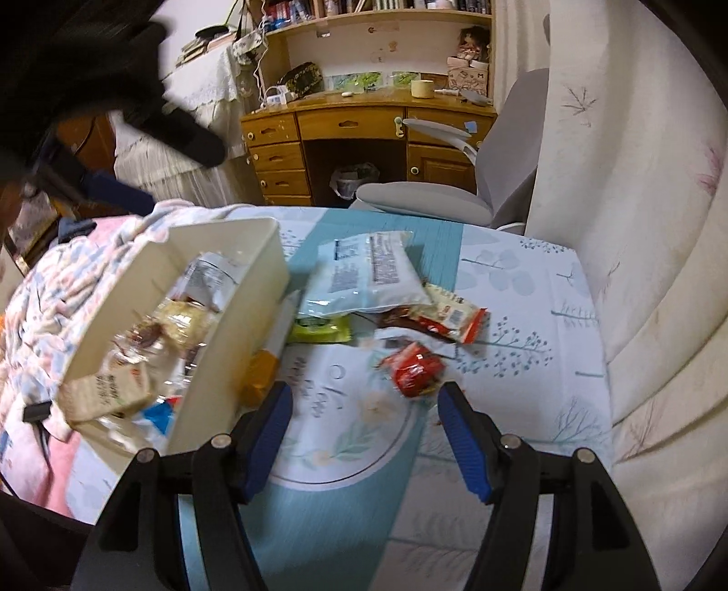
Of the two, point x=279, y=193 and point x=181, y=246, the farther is point x=279, y=193.
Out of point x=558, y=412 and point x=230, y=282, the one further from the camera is point x=230, y=282.
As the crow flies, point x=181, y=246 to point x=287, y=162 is forty-one inches.
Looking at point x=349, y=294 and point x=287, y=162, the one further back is point x=287, y=162.
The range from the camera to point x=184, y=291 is twelve inches.
